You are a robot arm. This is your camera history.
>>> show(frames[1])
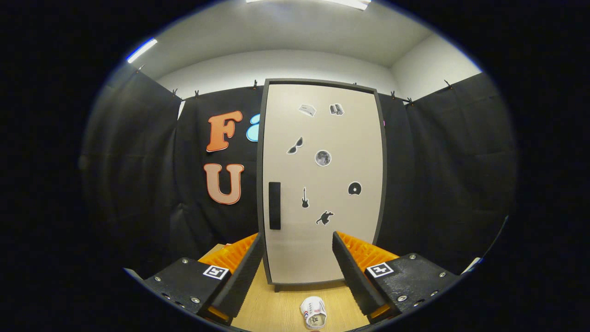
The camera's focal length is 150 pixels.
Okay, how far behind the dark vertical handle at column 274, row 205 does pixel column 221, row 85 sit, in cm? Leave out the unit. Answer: 69.1
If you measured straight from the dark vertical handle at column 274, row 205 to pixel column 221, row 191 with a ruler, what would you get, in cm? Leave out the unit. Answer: 74.1
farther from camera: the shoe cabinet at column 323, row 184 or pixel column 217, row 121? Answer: pixel column 217, row 121
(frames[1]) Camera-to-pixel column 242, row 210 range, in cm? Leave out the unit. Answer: 94.5
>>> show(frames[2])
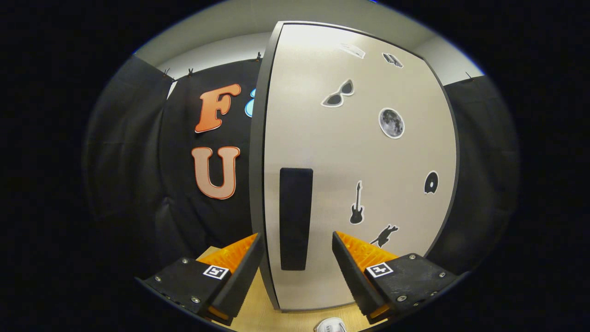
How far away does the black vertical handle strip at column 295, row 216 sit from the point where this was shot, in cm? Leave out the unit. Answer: 15.4
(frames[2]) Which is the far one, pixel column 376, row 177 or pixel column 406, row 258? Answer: pixel column 376, row 177
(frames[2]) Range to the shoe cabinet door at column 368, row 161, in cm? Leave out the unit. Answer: 16.7
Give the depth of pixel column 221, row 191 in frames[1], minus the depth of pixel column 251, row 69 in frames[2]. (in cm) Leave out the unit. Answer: 24.5
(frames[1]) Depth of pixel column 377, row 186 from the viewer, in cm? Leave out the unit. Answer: 40.7
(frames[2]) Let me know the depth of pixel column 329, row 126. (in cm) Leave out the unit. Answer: 16.2
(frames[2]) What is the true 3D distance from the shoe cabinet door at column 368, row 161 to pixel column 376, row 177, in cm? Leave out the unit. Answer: 2.5
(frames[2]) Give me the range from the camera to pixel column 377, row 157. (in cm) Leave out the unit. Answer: 16.7
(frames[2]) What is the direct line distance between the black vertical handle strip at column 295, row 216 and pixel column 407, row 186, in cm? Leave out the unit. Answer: 16.0
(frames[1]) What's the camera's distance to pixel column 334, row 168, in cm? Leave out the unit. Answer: 40.1
